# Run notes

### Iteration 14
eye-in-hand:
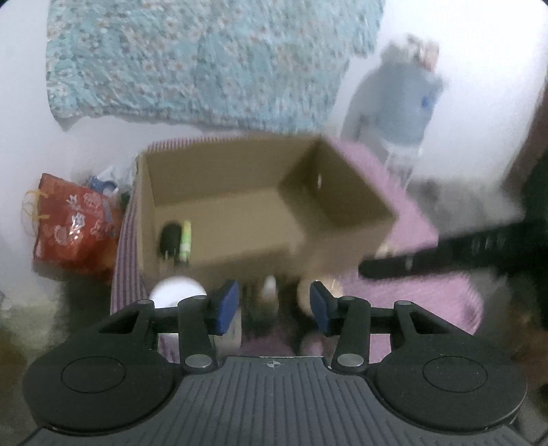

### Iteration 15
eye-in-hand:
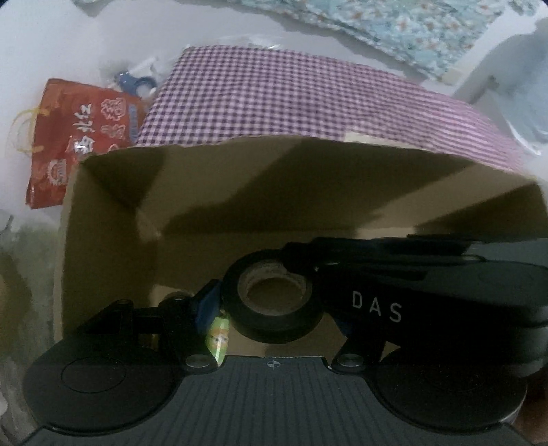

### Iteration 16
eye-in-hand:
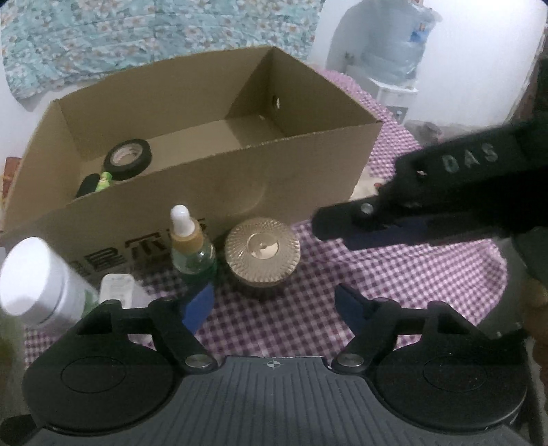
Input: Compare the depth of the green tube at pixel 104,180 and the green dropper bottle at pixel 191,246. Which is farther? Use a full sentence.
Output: Between the green dropper bottle at pixel 191,246 and the green tube at pixel 104,180, the one that lies farther from the camera is the green tube.
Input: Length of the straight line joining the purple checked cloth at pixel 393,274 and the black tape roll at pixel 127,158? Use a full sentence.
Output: The distance from the purple checked cloth at pixel 393,274 to the black tape roll at pixel 127,158 is 0.319 m.
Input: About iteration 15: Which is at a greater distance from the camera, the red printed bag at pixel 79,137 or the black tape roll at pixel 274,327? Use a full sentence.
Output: Between the red printed bag at pixel 79,137 and the black tape roll at pixel 274,327, the greater distance from the camera belongs to the red printed bag.
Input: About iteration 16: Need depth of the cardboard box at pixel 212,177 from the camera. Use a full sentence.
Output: The camera sees the cardboard box at pixel 212,177 at a depth of 0.146 m.
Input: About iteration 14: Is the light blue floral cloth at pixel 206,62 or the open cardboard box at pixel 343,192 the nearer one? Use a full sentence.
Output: Checking the light blue floral cloth at pixel 206,62 against the open cardboard box at pixel 343,192, the one with less depth is the open cardboard box.
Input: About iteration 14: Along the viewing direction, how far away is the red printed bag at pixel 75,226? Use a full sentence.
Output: Looking through the camera, the red printed bag at pixel 75,226 is about 0.553 m away.
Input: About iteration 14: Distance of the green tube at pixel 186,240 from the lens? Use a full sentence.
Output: The scene depth at the green tube at pixel 186,240 is 0.330 m.
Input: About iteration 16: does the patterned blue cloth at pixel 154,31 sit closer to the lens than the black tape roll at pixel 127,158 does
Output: No
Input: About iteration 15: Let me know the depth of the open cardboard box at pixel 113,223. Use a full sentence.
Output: The distance between the lens and the open cardboard box at pixel 113,223 is 0.116 m.
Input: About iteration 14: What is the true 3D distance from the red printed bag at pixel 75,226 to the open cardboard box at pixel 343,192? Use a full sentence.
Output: The open cardboard box at pixel 343,192 lies at a distance from the red printed bag at pixel 75,226 of about 0.676 m.
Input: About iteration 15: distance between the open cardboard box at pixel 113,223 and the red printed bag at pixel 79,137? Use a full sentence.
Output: The open cardboard box at pixel 113,223 and the red printed bag at pixel 79,137 are 0.459 m apart.
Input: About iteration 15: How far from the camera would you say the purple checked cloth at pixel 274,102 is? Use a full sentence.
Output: The distance between the lens and the purple checked cloth at pixel 274,102 is 0.234 m.
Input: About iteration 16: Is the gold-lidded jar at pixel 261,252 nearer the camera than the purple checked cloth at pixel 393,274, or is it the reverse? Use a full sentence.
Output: From the camera's viewpoint, the closer of the gold-lidded jar at pixel 261,252 and the purple checked cloth at pixel 393,274 is the gold-lidded jar.
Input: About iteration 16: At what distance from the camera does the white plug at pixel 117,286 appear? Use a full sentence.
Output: Measured from the camera, the white plug at pixel 117,286 is 0.145 m away.
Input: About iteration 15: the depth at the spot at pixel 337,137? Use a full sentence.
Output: The spot at pixel 337,137 lies at roughly 0.231 m from the camera.
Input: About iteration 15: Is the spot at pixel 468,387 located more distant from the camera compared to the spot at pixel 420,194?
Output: No
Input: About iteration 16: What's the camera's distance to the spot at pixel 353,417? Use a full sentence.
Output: Relative to the camera, the spot at pixel 353,417 sits at a depth of 0.041 m.
